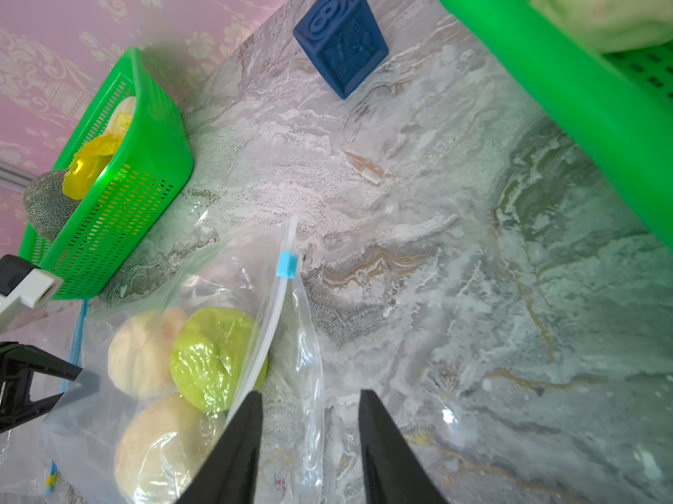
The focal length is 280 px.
[request] Which direction, left or right, would you tug the green basket seen at (146, 174) to get it farther from the middle of the image?
[reply] left
[request] Which side of the photo is the green basket seen at (146, 174) on, right or left?
[reply] left
